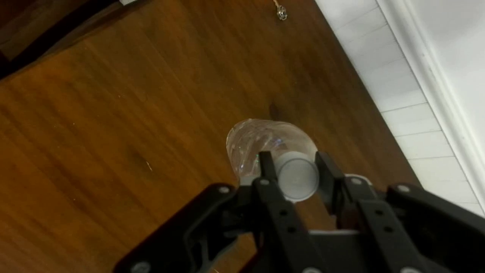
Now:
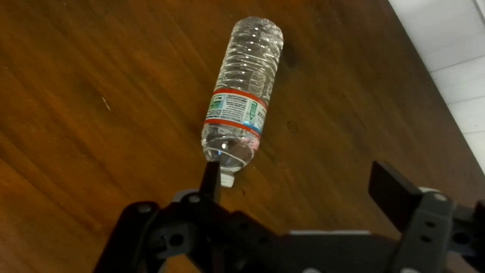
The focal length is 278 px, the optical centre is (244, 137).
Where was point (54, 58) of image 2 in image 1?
[114, 137]
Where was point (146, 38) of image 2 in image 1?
[174, 114]
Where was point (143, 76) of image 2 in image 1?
[173, 142]
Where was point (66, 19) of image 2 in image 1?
[121, 108]
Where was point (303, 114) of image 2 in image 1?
hidden
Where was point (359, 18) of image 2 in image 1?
[325, 77]
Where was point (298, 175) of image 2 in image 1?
hidden
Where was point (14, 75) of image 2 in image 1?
[90, 152]
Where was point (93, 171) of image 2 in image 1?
[142, 215]
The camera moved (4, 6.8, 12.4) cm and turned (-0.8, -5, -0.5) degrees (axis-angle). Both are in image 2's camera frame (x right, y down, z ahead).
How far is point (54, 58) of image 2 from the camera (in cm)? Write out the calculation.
In image 1: (114, 137)
Lens distortion: small
Corrected for the turn = (114, 137) rotated by (0.8, 5, 0.5) degrees = (142, 132)
Shift in x = 142 - 54 = 88 px
Pixels from centre = 142 - 244 = -102 px
Depth = (focal length * move right - pixels from centre * move ahead) / shift = (278 * 4 - (-102) * 12.4) / 88 = (1112 - (-1264.8)) / 88 = 2376.8 / 88 = 27.0 cm
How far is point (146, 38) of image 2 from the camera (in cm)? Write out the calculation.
In image 1: (174, 114)
Lens distortion: small
Corrected for the turn = (174, 114) rotated by (0.8, 5, 0.5) degrees = (199, 110)
Shift in y = 110 - 38 = 72 px
Pixels from centre = 110 - 137 = -27 px
Depth = (focal length * move down - pixels from centre * move ahead) / shift = (278 * 6.8 - (-27) * 12.4) / 72 = (1890.4 - (-334.8)) / 72 = 2225.2 / 72 = 30.9 cm
